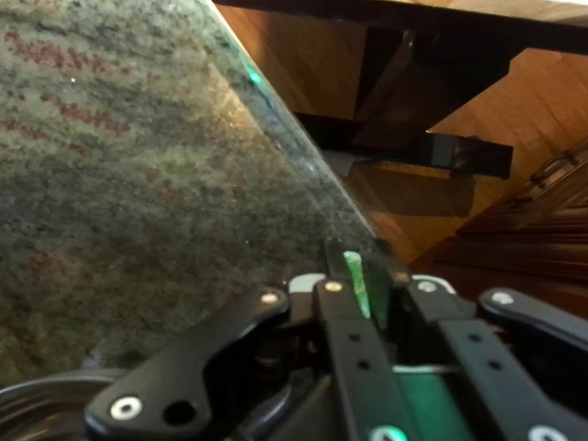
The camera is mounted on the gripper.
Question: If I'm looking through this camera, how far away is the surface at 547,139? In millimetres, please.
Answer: roughly 1090 millimetres

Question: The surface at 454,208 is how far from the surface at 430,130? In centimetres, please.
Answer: roughly 19.5 centimetres

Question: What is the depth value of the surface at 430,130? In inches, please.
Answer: roughly 42.6 inches

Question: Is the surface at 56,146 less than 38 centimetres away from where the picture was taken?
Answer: yes

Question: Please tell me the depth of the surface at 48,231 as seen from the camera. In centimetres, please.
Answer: roughly 17.7 centimetres

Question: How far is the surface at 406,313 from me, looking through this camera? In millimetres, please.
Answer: roughly 129 millimetres

